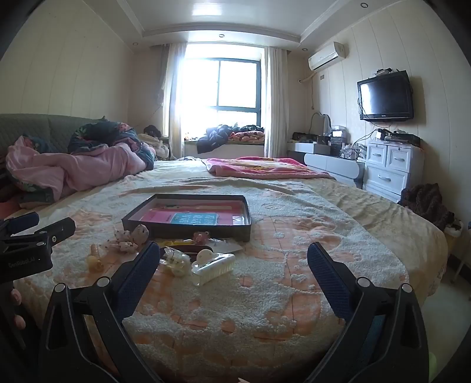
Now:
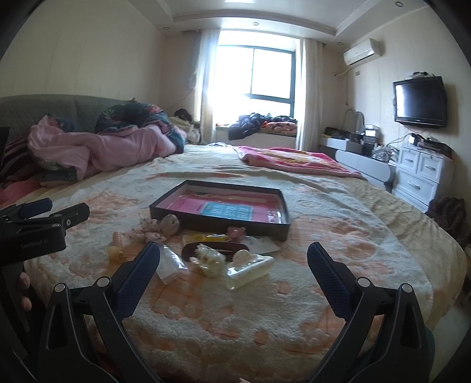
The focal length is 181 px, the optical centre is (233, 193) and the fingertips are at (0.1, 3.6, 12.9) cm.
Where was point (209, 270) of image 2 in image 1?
[175, 269]
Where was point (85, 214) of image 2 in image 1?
[70, 229]
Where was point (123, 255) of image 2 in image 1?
[101, 264]
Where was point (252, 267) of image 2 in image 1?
[214, 264]
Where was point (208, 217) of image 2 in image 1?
[176, 225]
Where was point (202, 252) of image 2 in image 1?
[169, 254]
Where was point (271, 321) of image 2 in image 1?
[237, 311]
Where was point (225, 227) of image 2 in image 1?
[191, 232]
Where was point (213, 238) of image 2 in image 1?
[180, 242]
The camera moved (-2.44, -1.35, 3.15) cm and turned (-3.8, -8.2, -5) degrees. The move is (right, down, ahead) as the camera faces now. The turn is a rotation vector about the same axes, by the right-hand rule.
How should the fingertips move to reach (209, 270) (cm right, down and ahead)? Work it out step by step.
In image 1: (175, 269)
Lens distortion: too large to triangulate
Estimated depth ~ 22.5 cm
Right of the camera ~ -3.2 cm
Down from the camera ~ 10.2 cm
Offset = (right, down, depth) - fingertips = (-3.2, 10.2, 22.5) - (0.1, 3.6, 12.9) = (-3.3, 6.6, 9.6) cm
Would closing now pinch that exact spot? no
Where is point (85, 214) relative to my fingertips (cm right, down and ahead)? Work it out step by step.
In image 1: (70, 229)
Lens distortion: too large to triangulate
Estimated depth ~ 13.8 cm
Right of the camera ~ -15.2 cm
Down from the camera ~ 2.2 cm
Offset = (right, down, depth) - fingertips = (-15.2, 2.2, 13.8) - (0.1, 3.6, 12.9) = (-15.3, -1.4, 0.9) cm
Would closing now pinch that exact spot? no
